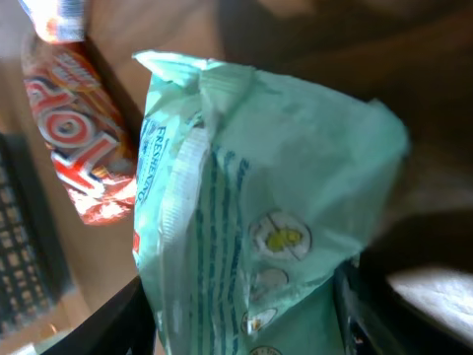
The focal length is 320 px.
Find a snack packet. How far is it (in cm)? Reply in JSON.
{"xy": [271, 154], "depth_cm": 7.4}
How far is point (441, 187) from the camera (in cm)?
6.6
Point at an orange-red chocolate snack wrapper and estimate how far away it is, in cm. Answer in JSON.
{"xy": [78, 118], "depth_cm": 17.1}
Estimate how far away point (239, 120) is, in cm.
7.8
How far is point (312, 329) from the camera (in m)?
0.086
